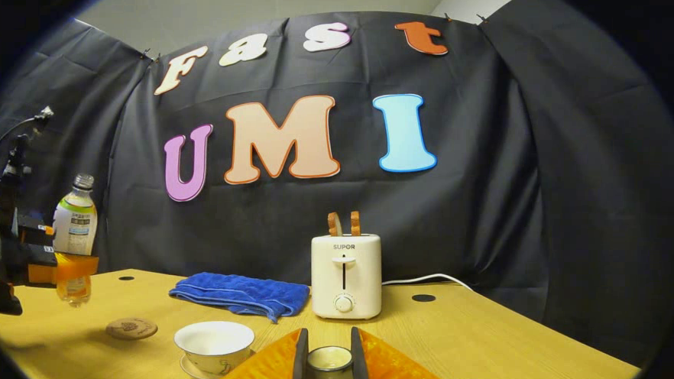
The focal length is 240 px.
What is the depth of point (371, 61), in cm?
68.8
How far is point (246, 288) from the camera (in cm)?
50.5
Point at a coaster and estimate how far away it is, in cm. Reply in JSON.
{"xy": [143, 328], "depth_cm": 28.1}
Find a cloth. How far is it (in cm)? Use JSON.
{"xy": [251, 296], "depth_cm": 47.9}
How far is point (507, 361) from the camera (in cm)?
19.6
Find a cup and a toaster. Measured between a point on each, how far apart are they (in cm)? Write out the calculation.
Cup: pixel (214, 342), depth ≈ 22.9 cm
Toaster: pixel (347, 256), depth ≈ 40.4 cm
Gap across the image ≈ 18.8 cm
Depth gap = 40.4 − 22.9 = 17.5 cm
Total distance = √(gap across the image² + depth gap²) = √(18.8² + 17.5²) = 25.7 cm
